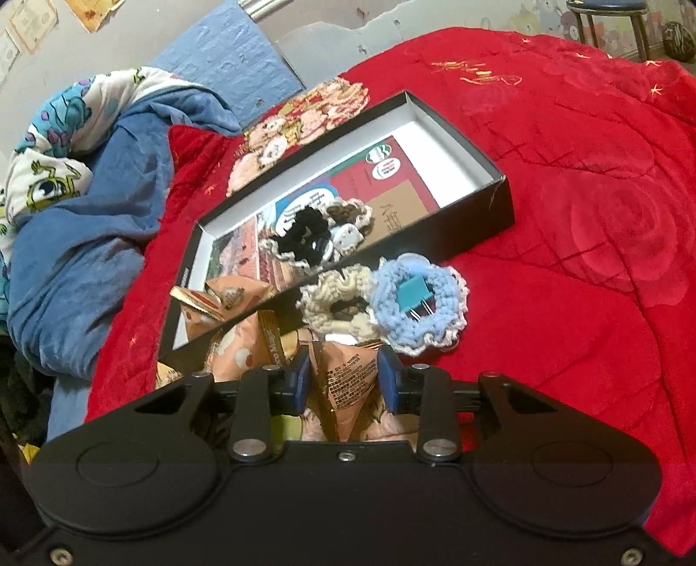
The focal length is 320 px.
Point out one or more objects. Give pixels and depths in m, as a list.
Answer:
- shallow black box (470, 228): 0.192 m
- black-and-cream scrunchie (314, 236): 0.246 m
- cream scrunchie (335, 295): 0.198 m
- blue scrunchie (417, 299): 0.181 m
- blue blanket (87, 226): 0.459 m

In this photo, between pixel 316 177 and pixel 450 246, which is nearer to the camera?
pixel 450 246

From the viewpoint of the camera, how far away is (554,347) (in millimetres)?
136

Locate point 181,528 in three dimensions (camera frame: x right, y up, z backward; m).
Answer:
(-0.025, -0.038, -0.033)

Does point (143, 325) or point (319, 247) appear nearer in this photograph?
point (319, 247)

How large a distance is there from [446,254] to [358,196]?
122mm

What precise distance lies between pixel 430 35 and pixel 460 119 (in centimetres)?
45.7

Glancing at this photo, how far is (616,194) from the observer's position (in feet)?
0.507

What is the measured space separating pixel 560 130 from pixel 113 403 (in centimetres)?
57.0

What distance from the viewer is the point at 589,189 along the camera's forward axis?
0.557ft

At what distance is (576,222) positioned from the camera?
16.4cm

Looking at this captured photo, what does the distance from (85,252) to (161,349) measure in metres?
0.361

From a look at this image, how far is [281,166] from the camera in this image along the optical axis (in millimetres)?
368

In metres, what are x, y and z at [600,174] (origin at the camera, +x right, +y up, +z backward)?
(0.181, 0.071, -0.169)

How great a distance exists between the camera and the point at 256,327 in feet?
0.615

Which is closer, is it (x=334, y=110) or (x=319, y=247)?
(x=319, y=247)

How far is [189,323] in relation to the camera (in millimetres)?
272

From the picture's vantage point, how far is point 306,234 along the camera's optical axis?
24.8 centimetres
